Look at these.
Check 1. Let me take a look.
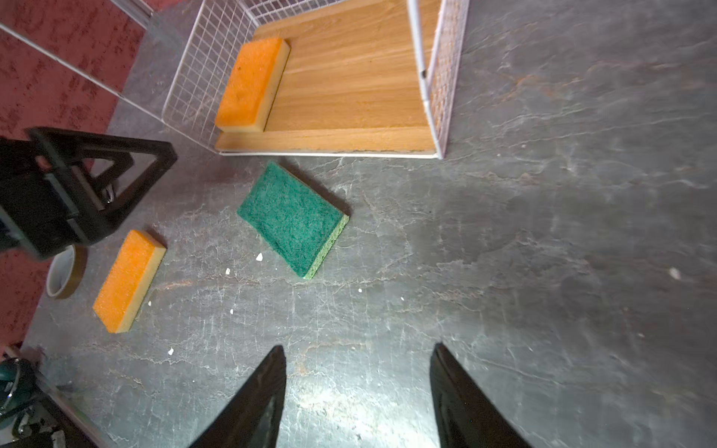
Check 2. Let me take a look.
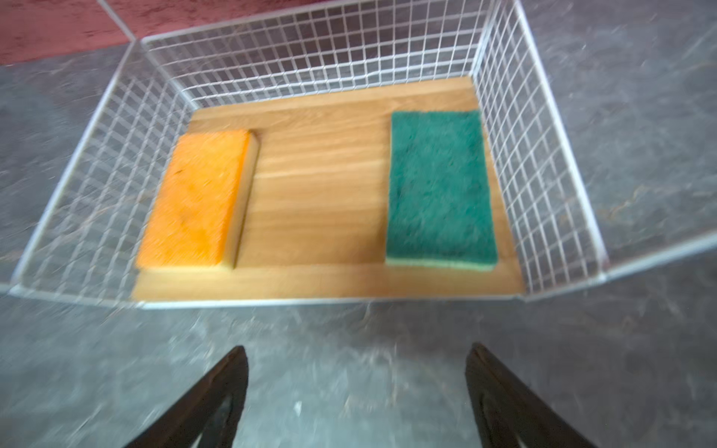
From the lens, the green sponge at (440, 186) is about 0.176 m away.
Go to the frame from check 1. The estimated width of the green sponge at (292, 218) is 0.069 m.
